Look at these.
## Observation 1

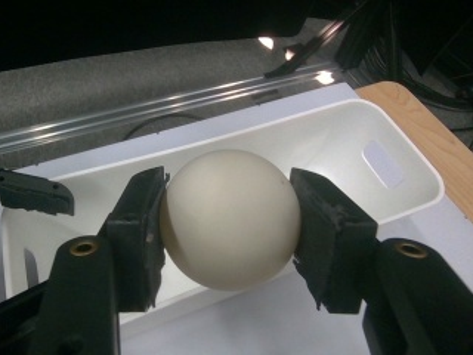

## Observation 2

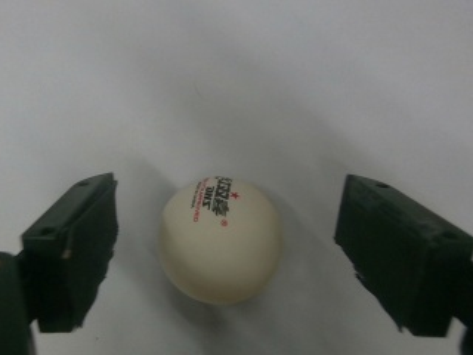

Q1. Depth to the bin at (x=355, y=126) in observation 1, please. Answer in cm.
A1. The camera is 27.0 cm from the bin at (x=355, y=126) in observation 1.

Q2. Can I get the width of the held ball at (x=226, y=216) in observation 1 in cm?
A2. Approximately 3.7 cm.

